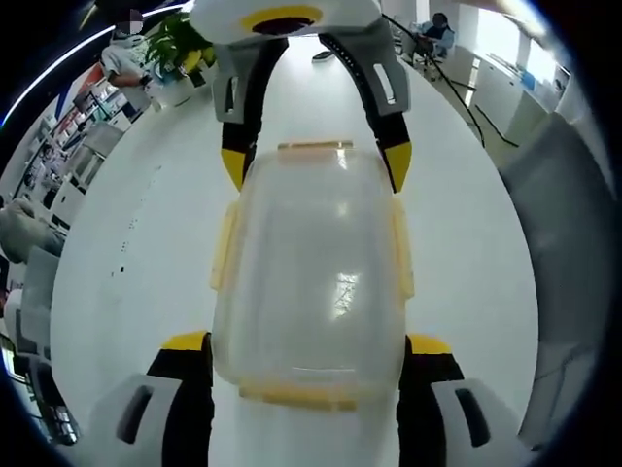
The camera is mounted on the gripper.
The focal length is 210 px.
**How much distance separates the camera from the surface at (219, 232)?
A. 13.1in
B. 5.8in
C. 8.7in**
C

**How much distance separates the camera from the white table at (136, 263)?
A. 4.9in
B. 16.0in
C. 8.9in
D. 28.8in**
C

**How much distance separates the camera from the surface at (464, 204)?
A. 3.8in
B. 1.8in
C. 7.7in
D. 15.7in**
C

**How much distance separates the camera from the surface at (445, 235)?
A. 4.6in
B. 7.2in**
B

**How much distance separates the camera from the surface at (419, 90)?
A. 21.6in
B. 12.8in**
B

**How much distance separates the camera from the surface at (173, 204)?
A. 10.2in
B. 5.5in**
A

